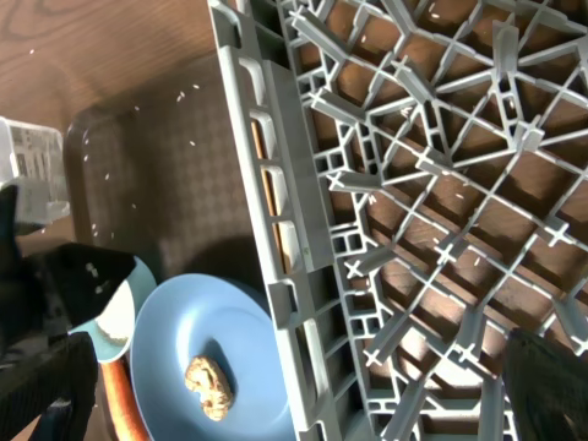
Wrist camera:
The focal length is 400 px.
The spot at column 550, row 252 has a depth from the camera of 0.261 meters.
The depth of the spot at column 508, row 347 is 0.095 meters.
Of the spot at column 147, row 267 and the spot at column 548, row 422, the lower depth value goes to the spot at column 548, row 422.
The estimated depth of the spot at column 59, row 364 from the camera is 0.074 meters.
